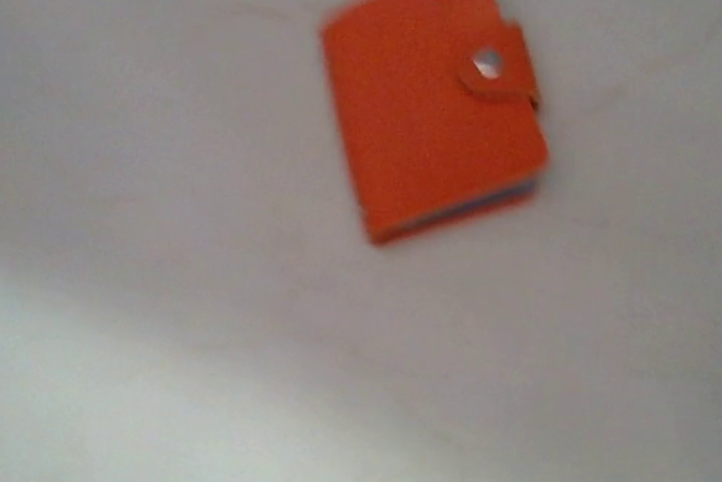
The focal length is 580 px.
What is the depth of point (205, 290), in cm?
25.9
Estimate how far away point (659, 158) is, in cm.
20.6
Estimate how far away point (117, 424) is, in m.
0.26
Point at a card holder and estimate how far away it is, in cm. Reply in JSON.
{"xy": [432, 79], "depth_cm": 22.0}
